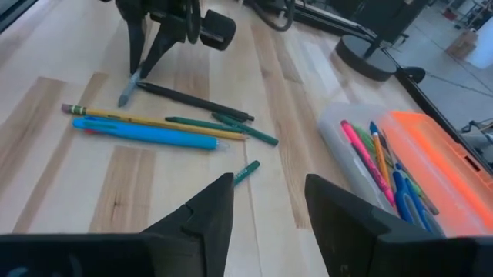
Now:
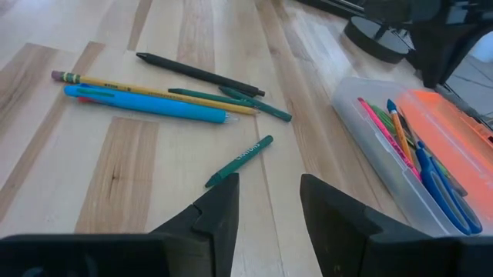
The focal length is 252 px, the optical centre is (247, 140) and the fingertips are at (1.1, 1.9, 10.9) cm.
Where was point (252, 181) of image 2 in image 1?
[239, 204]
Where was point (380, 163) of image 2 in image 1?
[357, 186]
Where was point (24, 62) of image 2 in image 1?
[36, 96]
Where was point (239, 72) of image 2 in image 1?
[232, 97]
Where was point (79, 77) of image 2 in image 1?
[85, 109]
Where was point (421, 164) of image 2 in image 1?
[397, 185]
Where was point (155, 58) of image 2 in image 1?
[153, 87]
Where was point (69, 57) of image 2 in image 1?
[76, 89]
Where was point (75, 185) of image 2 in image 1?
[82, 211]
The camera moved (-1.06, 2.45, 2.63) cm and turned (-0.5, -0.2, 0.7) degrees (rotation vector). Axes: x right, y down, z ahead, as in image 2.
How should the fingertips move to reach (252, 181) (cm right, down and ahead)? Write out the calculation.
Same point in image 1: (239, 204)
Lens distortion: small
Without the rotation = (239, 204) rotated by (0.5, 0.2, -0.7) degrees = (241, 202)
Disparity in y = 202 - 181 = 21 px
Pixels from centre = 202 - 140 = 62 px
Depth = (focal length · move down - pixels from centre · move ahead) / disparity = (252 · 2.45 - 62 · 2.63) / 21 = (617.4 - 163.06) / 21 = 454.34 / 21 = 21.6 cm
Right of the camera = (x - centre x) · depth / focal length = (252 - 247) · 21.6 / 252 = 0.4 cm
Down from the camera = (y - centre y) · depth / focal length = (181 - 140) · 21.6 / 252 = 3.5 cm
From the fingertips = (right, down, depth) - fingertips = (0.4, 3.5, 21.6) - (1.1, 1.9, 10.9) = (-0.7, 1.6, 10.7) cm
If I closed now, would that point be between the fingertips? no
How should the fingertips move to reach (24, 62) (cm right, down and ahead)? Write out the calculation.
Same point in image 1: (36, 96)
Lens distortion: small
Without the rotation = (36, 96) rotated by (0.5, 0.2, -0.7) degrees = (37, 96)
Disparity in y = 96 - 62 = 34 px
Pixels from centre = 96 - 140 = -44 px
Depth = (focal length · move down - pixels from centre · move ahead) / disparity = (252 · 2.45 - (-44) · 2.63) / 34 = (617.4 - (-115.72)) / 34 = 733.12 / 34 = 21.6 cm
Right of the camera ≈ -19.3 cm
Down from the camera ≈ -6.8 cm
From the fingertips = (right, down, depth) - fingertips = (-19.3, -6.8, 21.6) - (1.1, 1.9, 10.9) = (-20.4, -8.7, 10.7) cm
If I closed now, would that point be between the fingertips? no
